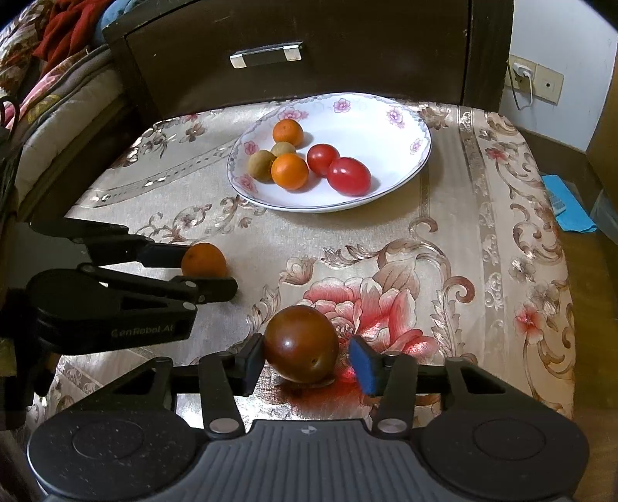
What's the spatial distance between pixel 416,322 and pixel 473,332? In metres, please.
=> ~0.039 m.
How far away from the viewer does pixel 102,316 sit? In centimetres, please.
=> ~9.7 cm.
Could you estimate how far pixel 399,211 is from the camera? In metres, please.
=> ~0.217 m.
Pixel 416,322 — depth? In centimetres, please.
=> ~16.9 cm.
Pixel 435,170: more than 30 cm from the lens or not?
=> No.
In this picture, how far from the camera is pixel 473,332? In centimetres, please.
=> ~15.6 cm.
